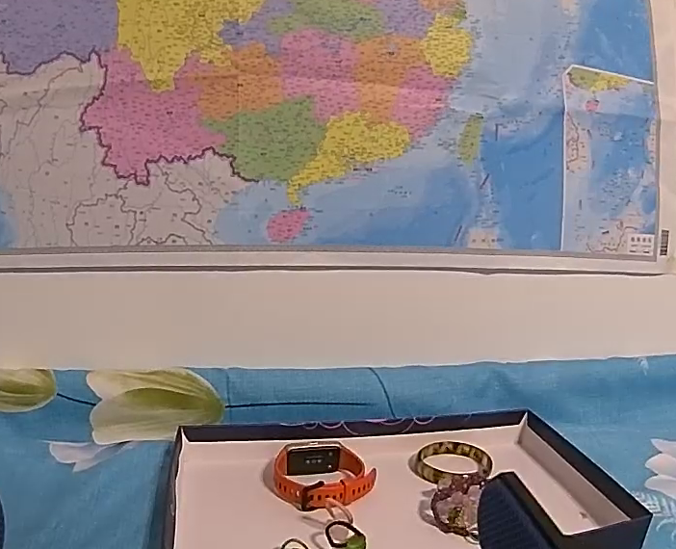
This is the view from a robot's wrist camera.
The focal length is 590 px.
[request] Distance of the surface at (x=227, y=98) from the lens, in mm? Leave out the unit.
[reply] 497
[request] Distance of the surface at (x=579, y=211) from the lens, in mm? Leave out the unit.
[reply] 574
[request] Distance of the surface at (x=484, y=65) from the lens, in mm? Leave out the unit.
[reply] 531
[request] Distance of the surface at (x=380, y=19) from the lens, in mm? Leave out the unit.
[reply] 507
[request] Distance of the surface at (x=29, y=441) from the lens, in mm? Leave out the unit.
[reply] 431
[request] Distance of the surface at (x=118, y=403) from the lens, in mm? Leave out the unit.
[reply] 494
